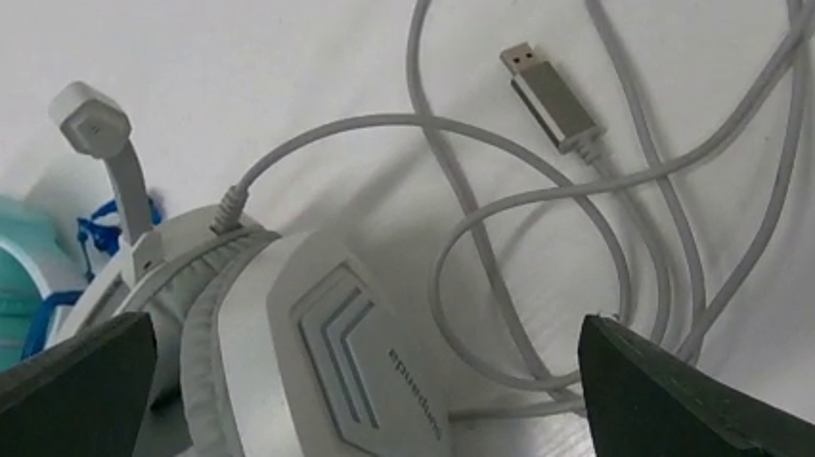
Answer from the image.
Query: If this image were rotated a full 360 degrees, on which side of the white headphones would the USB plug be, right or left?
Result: right
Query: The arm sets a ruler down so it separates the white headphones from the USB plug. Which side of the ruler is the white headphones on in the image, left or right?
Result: left
